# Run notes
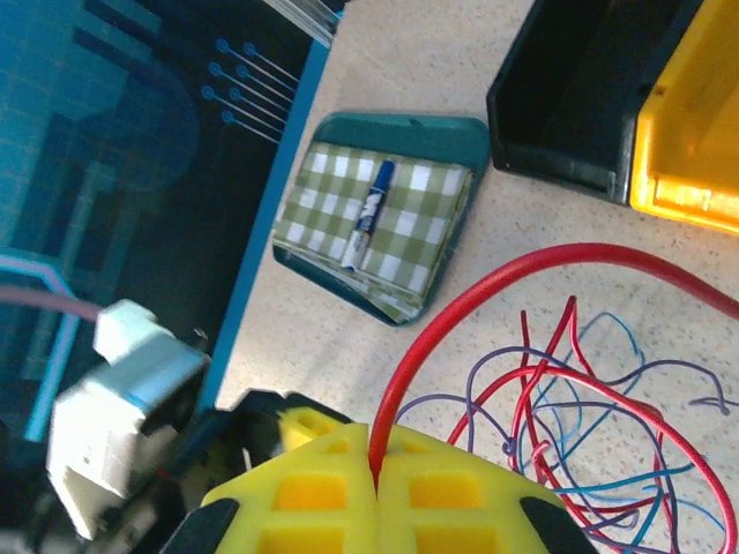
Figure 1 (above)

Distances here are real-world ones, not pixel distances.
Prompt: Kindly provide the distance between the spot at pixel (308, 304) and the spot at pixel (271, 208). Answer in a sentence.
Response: The distance separating the spot at pixel (308, 304) and the spot at pixel (271, 208) is roughly 8.8 inches.

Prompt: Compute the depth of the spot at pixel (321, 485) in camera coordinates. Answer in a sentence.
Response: From where the picture was taken, the spot at pixel (321, 485) is about 2.8 inches away.

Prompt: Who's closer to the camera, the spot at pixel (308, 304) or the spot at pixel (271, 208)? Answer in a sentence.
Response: Of the two, the spot at pixel (308, 304) and the spot at pixel (271, 208), the one nearest the camera is the spot at pixel (308, 304).

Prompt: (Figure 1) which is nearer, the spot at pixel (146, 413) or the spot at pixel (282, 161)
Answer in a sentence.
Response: The spot at pixel (146, 413) and the spot at pixel (282, 161) differ in depth, and the closer of them is the spot at pixel (146, 413).

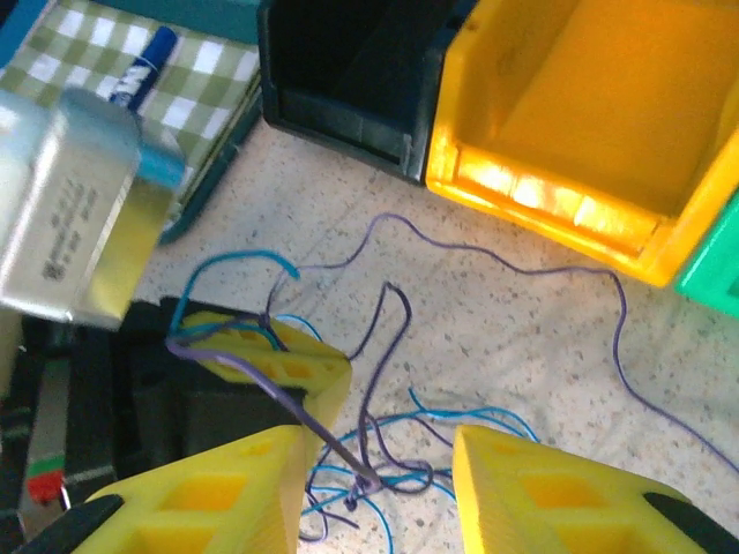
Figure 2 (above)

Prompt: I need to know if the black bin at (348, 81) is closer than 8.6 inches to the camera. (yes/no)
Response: No

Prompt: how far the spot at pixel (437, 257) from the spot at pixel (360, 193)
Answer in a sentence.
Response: The distance from the spot at pixel (437, 257) to the spot at pixel (360, 193) is 2.6 inches.

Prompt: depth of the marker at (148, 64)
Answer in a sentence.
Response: Judging by eye, the marker at (148, 64) is 14.0 inches from the camera.

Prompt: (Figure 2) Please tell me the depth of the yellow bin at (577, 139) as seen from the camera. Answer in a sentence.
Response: The distance from the camera to the yellow bin at (577, 139) is 9.5 inches.

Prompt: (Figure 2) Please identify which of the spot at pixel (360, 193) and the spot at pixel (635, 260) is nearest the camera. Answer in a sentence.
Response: Of the spot at pixel (360, 193) and the spot at pixel (635, 260), the lower depth value goes to the spot at pixel (635, 260).

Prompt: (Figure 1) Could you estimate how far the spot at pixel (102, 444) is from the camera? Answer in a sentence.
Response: The camera sees the spot at pixel (102, 444) at a depth of 5.8 inches.

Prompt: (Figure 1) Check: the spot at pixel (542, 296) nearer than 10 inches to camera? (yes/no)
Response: No

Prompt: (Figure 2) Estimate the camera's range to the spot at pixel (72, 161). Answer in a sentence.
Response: The camera is separated from the spot at pixel (72, 161) by 3.2 inches.

